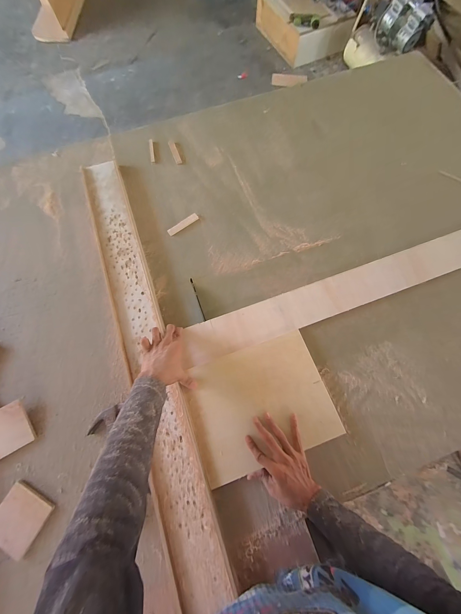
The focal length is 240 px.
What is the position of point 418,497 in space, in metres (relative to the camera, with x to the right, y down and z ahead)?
(0.867, 0.877, 1.104)

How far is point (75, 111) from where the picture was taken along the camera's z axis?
5.796 feet

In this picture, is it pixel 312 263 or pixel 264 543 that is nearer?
pixel 264 543

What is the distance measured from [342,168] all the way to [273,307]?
0.521m

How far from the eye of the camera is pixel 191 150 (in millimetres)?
788

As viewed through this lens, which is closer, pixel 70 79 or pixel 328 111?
pixel 328 111

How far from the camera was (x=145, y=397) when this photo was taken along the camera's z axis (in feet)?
1.349

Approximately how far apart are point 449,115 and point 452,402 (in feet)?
3.024

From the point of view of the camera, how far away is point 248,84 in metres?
1.855

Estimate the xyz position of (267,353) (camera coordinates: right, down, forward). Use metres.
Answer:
(0.087, 0.111, 0.569)

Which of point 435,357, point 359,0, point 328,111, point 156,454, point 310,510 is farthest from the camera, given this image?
point 359,0

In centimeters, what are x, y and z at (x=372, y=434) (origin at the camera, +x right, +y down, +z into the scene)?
(31.5, 28.3, 53.3)

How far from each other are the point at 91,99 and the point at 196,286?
6.872ft

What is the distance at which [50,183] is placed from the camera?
2.439 feet

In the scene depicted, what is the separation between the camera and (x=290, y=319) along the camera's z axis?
609 millimetres

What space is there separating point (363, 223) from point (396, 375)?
425mm

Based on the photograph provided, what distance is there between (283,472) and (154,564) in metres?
0.312

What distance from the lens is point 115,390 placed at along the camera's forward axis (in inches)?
22.56

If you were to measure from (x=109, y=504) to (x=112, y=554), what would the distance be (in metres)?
0.050

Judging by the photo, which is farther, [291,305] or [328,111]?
[328,111]

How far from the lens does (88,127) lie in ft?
5.763

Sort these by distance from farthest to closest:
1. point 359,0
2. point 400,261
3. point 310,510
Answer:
point 359,0 → point 400,261 → point 310,510

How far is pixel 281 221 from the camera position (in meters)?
0.708
